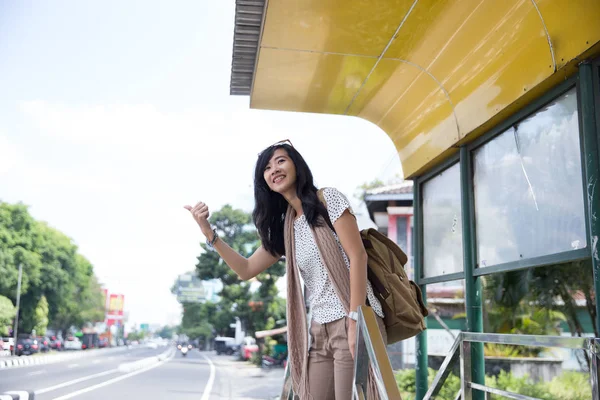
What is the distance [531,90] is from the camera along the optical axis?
8.63ft

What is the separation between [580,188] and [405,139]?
1.88m

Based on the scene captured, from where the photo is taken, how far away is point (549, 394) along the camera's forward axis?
939 cm

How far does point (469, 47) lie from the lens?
121 inches

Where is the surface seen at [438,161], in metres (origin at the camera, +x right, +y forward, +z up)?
(0.91, 3.90, 0.25)

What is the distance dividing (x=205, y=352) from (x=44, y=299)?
712 inches

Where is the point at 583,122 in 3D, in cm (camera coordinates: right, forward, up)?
(111, 234, 30)

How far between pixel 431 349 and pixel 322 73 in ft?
34.8

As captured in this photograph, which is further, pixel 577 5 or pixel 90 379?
pixel 90 379

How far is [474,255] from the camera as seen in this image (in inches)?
133

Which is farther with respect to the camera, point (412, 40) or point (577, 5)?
point (412, 40)

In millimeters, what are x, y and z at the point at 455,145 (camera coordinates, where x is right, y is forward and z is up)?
(915, 3512, 321)

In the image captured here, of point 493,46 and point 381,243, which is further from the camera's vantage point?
point 493,46

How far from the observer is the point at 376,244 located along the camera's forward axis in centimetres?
210

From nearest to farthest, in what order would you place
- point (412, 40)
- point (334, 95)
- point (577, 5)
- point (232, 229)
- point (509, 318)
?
1. point (577, 5)
2. point (412, 40)
3. point (334, 95)
4. point (509, 318)
5. point (232, 229)

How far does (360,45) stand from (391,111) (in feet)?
2.79

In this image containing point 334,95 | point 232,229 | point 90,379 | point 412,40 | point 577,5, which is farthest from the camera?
point 232,229

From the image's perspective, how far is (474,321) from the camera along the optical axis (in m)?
3.32

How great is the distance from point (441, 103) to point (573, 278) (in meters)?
8.12

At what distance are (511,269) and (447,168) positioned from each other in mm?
1097

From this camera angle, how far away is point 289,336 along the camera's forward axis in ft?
6.86

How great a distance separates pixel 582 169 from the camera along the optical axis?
235 centimetres

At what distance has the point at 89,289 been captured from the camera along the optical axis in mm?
43969
